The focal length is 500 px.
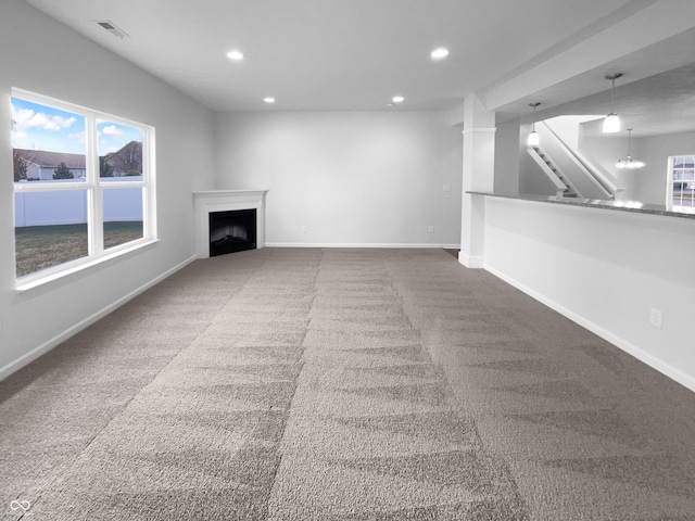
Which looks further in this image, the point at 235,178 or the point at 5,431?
the point at 235,178

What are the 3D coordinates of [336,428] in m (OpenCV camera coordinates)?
(-0.06, 0.85, 2.54)

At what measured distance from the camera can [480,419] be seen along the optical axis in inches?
104

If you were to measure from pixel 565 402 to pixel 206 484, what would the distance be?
1.98 metres

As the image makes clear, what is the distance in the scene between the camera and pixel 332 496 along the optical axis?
1972mm

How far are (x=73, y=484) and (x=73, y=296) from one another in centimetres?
241

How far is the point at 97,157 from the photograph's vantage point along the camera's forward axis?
4.61 m

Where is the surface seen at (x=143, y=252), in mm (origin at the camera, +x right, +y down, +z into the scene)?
(-2330, -93, 5719)

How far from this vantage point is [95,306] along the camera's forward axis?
14.7 feet

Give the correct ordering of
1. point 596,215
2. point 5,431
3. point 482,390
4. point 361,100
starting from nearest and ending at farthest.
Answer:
1. point 5,431
2. point 482,390
3. point 596,215
4. point 361,100

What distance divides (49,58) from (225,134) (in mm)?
5550

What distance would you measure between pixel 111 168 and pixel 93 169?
0.63 m

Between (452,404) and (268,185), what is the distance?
7197mm

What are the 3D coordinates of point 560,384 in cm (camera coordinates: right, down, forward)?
(131, 77, 308)

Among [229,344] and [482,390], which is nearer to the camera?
[482,390]

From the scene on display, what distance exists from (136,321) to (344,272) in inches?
120

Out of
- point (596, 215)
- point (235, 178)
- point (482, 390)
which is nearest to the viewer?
point (482, 390)

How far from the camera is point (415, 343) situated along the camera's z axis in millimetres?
3873

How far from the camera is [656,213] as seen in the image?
3.08 m

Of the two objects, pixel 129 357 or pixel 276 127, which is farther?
pixel 276 127

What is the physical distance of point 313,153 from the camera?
9227 mm

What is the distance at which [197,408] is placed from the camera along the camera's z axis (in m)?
2.75

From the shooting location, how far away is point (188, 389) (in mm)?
3010
